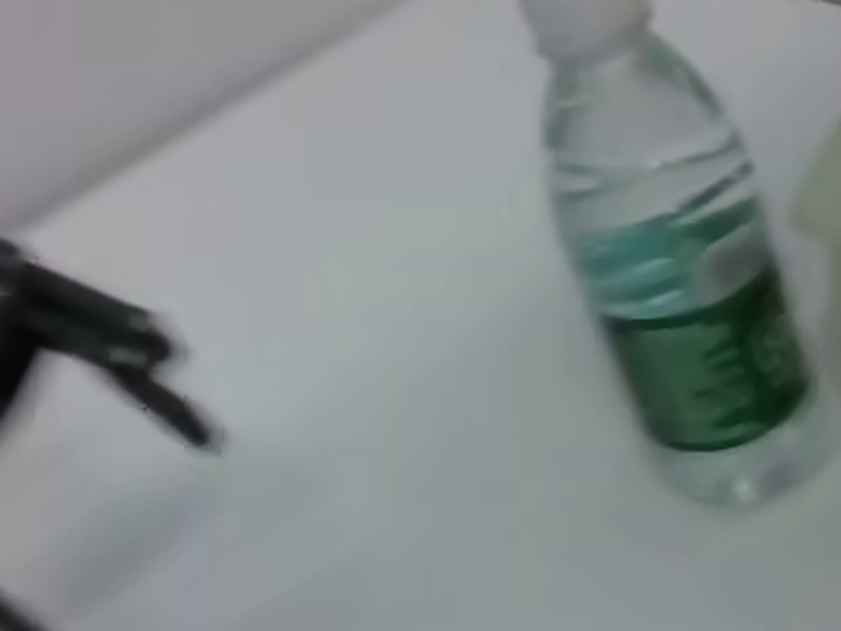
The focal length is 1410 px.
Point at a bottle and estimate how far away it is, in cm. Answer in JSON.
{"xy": [655, 206], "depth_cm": 38.7}
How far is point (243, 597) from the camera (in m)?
0.509
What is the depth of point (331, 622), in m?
0.482
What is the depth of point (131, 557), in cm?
55.1
